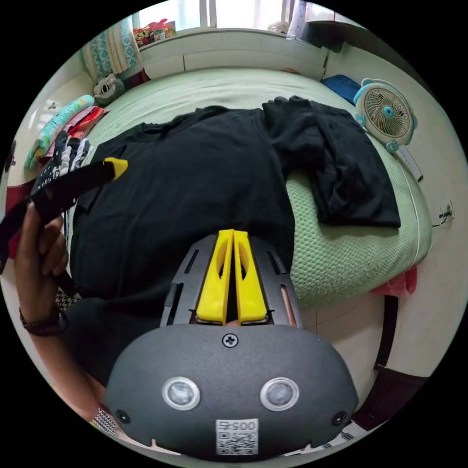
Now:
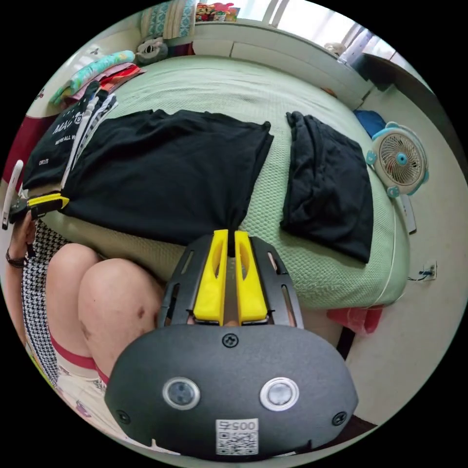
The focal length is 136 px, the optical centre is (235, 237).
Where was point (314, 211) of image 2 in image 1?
[348, 192]
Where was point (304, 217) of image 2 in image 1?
[342, 203]
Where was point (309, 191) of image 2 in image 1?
[336, 173]
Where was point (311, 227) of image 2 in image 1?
[350, 211]
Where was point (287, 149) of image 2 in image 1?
hidden
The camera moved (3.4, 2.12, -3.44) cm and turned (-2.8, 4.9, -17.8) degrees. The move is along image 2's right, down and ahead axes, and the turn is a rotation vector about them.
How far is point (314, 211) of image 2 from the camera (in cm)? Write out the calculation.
Match in image 1: (348, 192)
Lens distortion: too large to triangulate
Depth ≈ 19.3 cm
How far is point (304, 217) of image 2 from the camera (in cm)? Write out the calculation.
Match in image 1: (342, 203)
Lens distortion: too large to triangulate
Depth ≈ 19.4 cm
